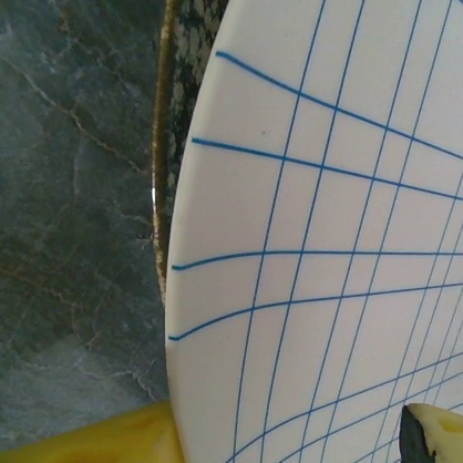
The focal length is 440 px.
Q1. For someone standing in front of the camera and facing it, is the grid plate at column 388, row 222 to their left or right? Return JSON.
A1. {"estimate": "left"}

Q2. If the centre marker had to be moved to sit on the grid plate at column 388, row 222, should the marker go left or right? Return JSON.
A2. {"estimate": "right"}

